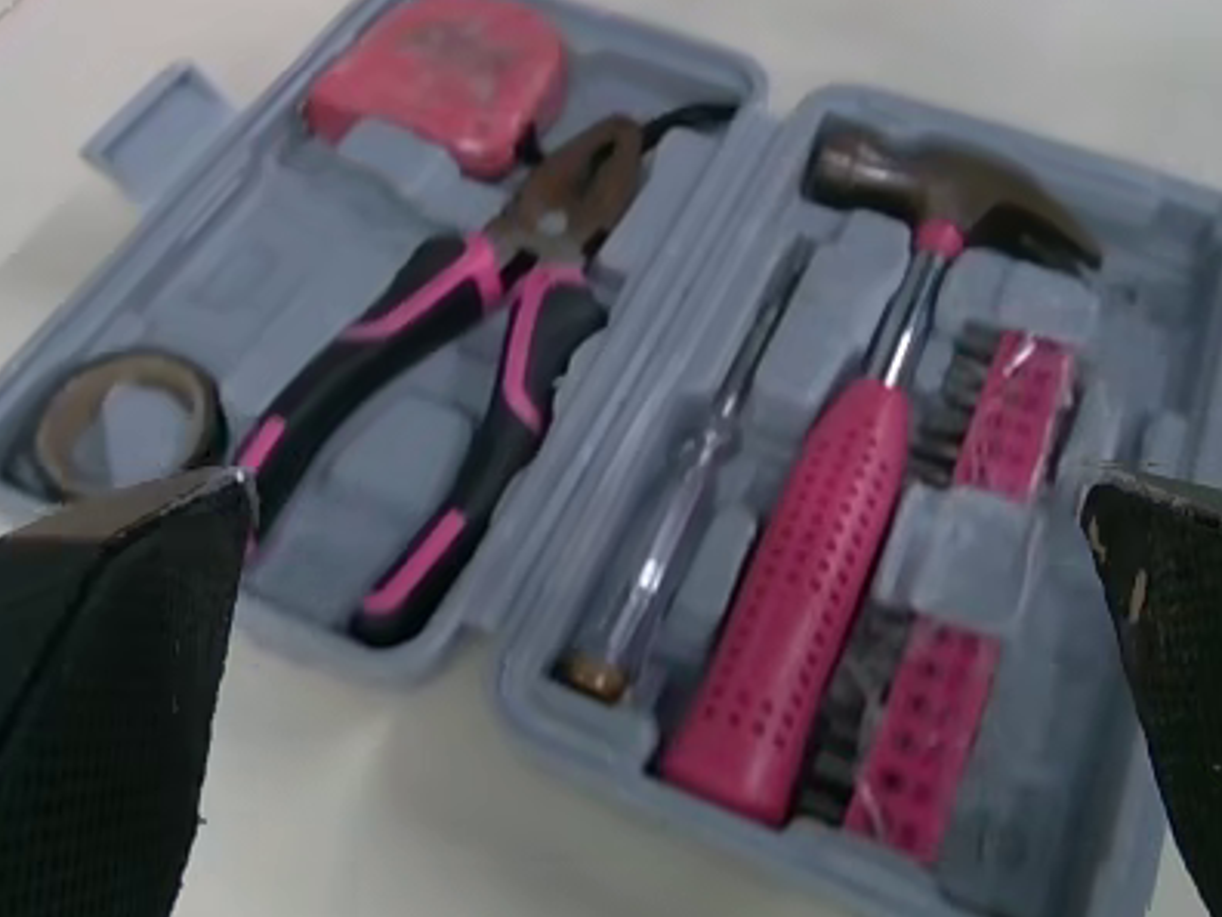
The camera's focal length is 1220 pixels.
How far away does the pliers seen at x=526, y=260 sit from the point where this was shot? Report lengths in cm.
approx. 29.1 cm
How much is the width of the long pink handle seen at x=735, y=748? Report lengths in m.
approx. 0.022 m
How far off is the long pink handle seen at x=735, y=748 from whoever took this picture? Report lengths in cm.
approx. 21.5 cm
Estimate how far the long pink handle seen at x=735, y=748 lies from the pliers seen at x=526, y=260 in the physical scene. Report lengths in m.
approx. 0.128 m
